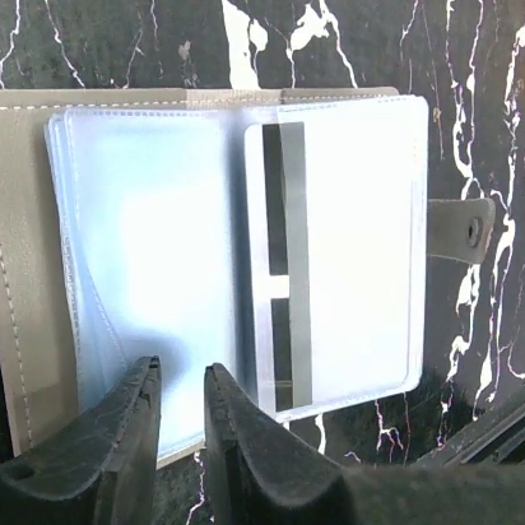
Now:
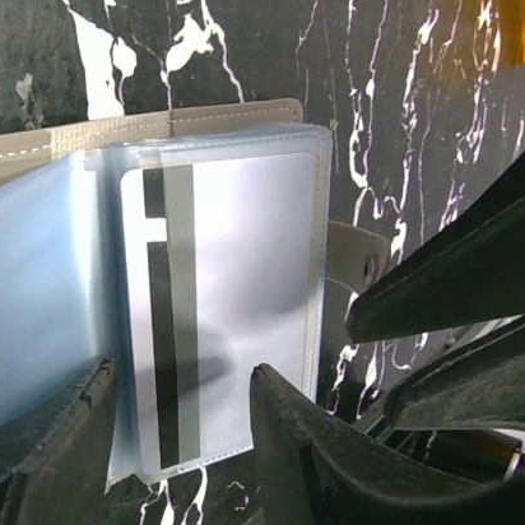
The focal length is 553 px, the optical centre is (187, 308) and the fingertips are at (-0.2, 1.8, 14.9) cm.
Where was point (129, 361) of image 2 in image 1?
[248, 306]
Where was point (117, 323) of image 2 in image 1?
[240, 270]
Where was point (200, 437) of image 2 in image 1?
[312, 384]
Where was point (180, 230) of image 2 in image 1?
[294, 185]
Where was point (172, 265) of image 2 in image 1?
[287, 219]
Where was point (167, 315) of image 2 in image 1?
[282, 266]
